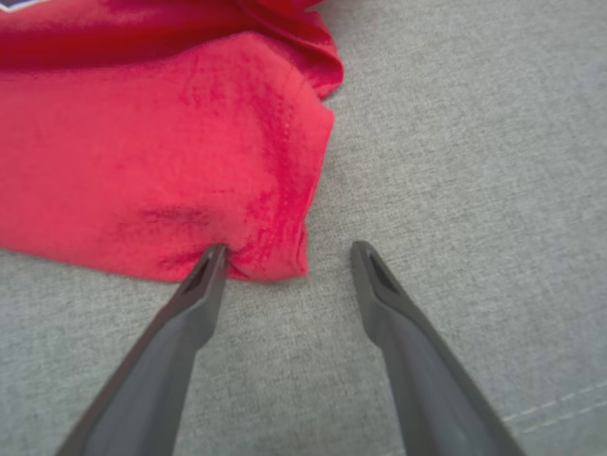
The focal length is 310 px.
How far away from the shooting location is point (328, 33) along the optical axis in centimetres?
12.2

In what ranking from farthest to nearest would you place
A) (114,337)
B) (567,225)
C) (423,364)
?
(567,225)
(114,337)
(423,364)

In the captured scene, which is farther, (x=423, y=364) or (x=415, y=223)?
(x=415, y=223)

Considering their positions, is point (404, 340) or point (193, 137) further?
point (193, 137)

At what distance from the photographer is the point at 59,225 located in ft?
0.324

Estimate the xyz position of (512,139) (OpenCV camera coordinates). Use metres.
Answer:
(0.076, -0.032, 0.118)

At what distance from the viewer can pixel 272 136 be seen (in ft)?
0.358

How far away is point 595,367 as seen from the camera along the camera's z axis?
0.320 ft

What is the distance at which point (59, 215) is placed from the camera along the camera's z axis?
0.327 feet

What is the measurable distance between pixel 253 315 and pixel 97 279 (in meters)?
0.053

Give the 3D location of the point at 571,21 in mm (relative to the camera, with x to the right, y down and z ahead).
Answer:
(121, -93, 142)

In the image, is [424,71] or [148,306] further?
[424,71]

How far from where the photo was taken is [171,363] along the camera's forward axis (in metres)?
0.066

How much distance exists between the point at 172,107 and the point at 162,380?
0.316 feet

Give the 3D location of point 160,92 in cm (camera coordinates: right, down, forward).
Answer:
(-5.6, -5.3, 11.7)

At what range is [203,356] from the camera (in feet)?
0.297

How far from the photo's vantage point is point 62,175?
0.103m

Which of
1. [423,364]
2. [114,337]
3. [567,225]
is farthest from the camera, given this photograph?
[567,225]

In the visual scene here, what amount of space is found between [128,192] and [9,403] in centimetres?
7.4

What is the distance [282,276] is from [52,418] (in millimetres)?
80

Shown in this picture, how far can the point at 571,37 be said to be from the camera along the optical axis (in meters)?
0.137

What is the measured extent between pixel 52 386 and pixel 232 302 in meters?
0.060

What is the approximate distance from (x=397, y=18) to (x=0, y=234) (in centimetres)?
18.3
